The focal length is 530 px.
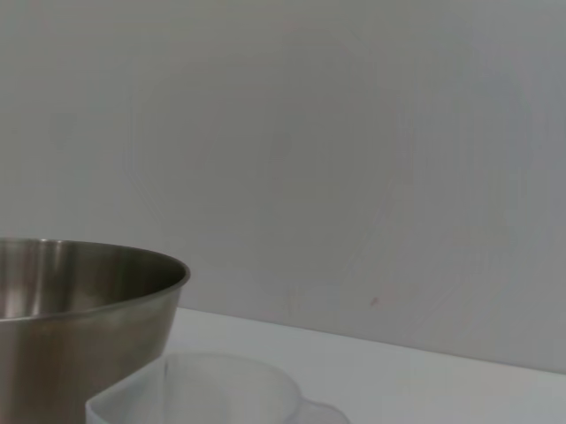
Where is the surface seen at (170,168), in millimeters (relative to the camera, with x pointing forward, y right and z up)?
(550, -122, 46)

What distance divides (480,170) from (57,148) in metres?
0.44

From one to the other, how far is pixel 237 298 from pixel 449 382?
22.1cm

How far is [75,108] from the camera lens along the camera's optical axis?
1.893 feet

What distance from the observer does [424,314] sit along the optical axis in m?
0.48

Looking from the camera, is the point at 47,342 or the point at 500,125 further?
the point at 500,125

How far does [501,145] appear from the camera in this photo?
1.451 ft

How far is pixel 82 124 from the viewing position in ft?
1.89

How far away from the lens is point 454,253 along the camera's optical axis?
0.47 metres

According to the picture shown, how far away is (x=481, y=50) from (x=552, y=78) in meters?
0.06

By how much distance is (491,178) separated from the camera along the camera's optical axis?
0.45m

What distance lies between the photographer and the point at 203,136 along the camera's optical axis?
53.1cm

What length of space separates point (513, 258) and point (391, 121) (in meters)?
0.15

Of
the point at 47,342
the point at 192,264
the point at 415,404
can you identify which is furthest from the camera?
the point at 192,264

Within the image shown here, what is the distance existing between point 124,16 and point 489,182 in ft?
1.26

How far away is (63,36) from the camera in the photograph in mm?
568

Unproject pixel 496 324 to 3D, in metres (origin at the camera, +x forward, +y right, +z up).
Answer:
(0.465, 0.179, -0.096)

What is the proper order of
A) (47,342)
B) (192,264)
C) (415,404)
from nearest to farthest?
(47,342) → (415,404) → (192,264)

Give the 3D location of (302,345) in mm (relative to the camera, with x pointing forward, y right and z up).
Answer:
(487, 13, -121)

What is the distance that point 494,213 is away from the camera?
0.45 m

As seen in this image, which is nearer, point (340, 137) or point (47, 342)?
point (47, 342)

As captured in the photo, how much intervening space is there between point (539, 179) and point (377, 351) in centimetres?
20.1

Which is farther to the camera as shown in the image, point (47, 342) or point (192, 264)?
point (192, 264)
